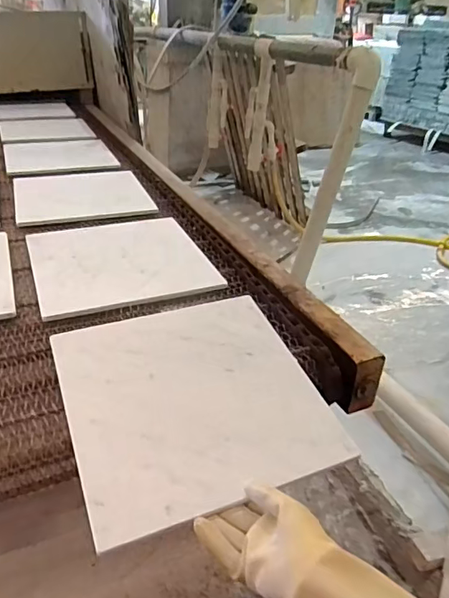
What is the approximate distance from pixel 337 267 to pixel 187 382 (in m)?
2.043

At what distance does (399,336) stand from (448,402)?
364 millimetres

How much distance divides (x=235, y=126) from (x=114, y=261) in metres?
2.129

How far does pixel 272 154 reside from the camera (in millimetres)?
2292

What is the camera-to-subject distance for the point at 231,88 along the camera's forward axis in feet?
8.435

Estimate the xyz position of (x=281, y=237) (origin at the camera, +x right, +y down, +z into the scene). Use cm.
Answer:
(32.2, -34.6, 270.0)

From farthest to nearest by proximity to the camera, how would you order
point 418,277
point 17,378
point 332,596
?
point 418,277
point 17,378
point 332,596

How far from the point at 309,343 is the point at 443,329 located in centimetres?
147.3

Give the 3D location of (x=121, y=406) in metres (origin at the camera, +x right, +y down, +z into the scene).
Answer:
(-0.122, 0.126, 0.566)

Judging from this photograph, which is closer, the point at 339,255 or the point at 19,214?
the point at 19,214

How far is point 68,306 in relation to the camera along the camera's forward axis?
739mm

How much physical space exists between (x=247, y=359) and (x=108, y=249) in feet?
1.240

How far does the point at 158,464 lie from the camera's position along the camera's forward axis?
1.690 ft

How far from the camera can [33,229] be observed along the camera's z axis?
0.973 m

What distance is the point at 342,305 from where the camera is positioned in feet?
6.982

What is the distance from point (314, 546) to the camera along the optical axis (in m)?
0.405

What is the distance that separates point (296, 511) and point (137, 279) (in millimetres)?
476

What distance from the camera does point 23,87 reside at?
1970 mm

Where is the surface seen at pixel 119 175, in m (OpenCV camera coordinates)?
(-0.275, -0.322, 1.256)

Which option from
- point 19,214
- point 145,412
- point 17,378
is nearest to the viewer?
point 145,412

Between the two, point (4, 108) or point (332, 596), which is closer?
point (332, 596)

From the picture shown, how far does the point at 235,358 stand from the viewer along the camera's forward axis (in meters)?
0.649

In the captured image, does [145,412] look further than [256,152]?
No
